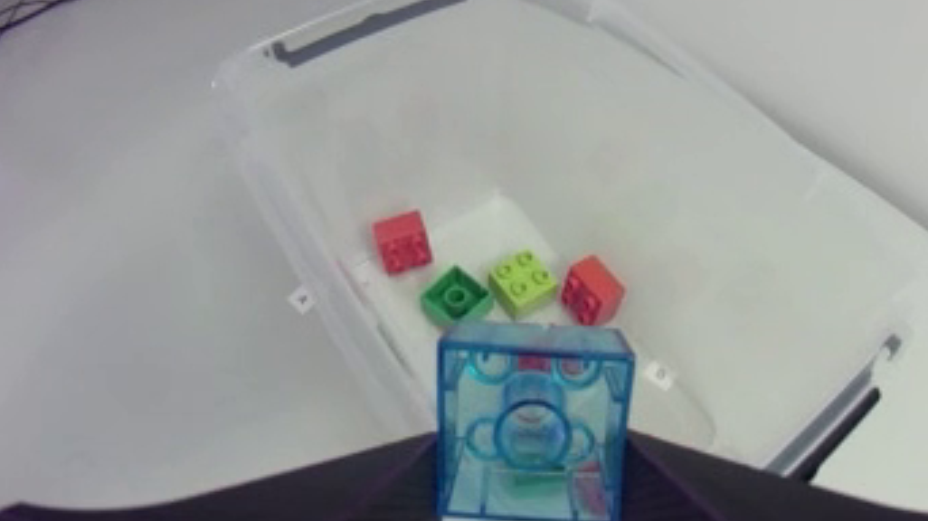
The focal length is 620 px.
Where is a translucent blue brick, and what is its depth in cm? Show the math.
Location: (535, 430)
Opposite edges: (439, 418), (629, 429)
Size in pixels = sqrt((629 - 439)^2 + (429 - 418)^2) = 190 px
Actual size: about 3.1 cm
Depth = focal length * actual size / size in pixels = 620 * 3.1 / 190 = 10.1 cm
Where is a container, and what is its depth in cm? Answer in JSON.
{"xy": [386, 12], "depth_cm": 29.0}
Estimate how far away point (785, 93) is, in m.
0.485
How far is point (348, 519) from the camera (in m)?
0.056
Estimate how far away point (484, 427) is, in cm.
10.0
